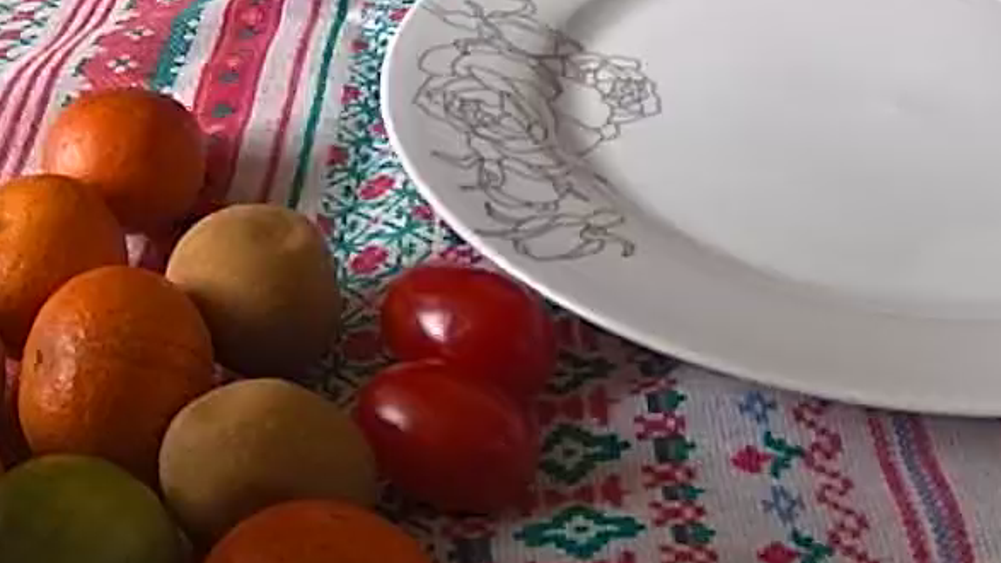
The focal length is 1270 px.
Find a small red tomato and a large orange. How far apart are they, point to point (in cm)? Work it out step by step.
Small red tomato: pixel (444, 432), depth ≈ 17.1 cm
Large orange: pixel (121, 348), depth ≈ 16.5 cm
Gap across the image ≈ 4.6 cm
Depth gap = 17.1 - 16.5 = 0.6 cm
Total distance = √(gap across the image² + depth gap²) = √(4.6² + 0.6²) = 4.6 cm
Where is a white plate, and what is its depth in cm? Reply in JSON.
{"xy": [841, 140], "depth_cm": 24.6}
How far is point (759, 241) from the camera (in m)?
0.218
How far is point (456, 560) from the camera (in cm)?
17.1
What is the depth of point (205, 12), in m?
0.287
